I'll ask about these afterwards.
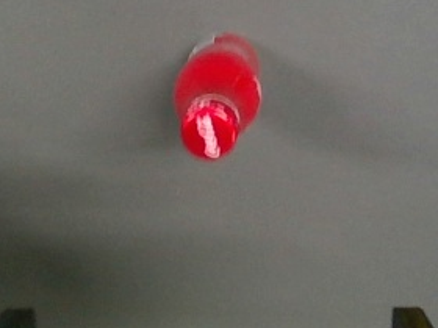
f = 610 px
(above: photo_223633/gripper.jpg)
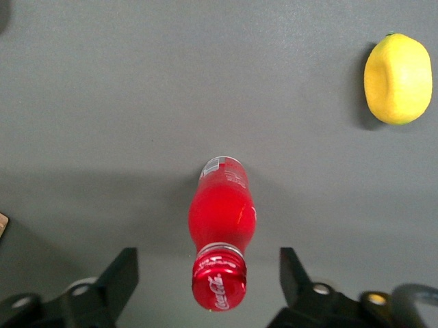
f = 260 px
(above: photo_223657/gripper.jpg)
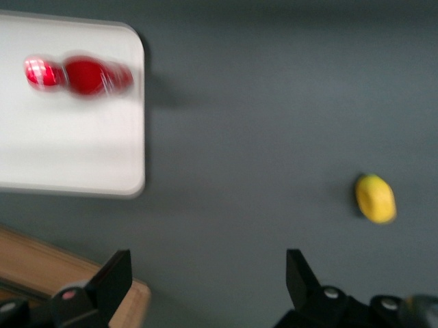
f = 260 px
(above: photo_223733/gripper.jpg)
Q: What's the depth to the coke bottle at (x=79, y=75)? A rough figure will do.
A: 0.29 m
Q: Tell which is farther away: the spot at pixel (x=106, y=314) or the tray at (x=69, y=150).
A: the tray at (x=69, y=150)
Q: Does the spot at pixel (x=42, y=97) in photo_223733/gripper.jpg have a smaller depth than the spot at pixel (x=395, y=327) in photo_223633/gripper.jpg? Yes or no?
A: no
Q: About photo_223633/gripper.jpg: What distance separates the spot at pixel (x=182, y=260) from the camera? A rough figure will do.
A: 0.51 m
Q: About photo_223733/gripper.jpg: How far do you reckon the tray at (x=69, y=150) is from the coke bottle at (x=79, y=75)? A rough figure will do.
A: 0.20 m
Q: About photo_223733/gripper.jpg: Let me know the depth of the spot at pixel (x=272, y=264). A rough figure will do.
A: 0.52 m
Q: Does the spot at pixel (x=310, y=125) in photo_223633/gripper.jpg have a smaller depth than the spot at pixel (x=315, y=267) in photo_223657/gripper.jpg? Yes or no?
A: no
